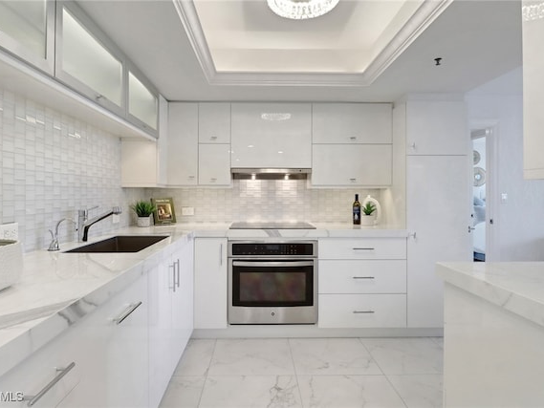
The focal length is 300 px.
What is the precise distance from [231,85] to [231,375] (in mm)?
2161

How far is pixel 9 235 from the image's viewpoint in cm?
134

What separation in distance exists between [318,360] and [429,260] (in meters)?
1.30

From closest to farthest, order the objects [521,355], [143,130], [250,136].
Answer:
[521,355] → [143,130] → [250,136]

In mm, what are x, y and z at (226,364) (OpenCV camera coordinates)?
(-332, 1157, 2184)

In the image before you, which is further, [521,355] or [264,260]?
[264,260]

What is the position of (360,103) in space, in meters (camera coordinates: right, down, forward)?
(0.84, -0.96, 2.92)

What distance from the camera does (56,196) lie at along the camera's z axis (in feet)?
5.68

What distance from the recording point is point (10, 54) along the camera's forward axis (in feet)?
3.33

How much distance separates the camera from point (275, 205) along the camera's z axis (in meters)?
3.23

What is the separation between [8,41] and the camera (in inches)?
38.6

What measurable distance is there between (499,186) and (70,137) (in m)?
4.09

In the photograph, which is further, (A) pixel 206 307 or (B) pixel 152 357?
(A) pixel 206 307

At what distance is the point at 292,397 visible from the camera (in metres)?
1.83

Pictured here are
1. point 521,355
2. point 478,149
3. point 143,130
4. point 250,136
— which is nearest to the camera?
point 521,355

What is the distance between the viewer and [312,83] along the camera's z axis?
2495mm

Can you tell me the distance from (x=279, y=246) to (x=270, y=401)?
45.2 inches

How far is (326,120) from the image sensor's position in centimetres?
291

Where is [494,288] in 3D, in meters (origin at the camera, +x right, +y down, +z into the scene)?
(0.68, 0.26, 0.95)

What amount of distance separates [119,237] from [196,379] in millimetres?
1134

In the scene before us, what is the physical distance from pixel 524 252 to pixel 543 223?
398 millimetres

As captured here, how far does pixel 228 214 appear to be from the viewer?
321 cm

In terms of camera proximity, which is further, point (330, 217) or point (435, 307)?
point (330, 217)
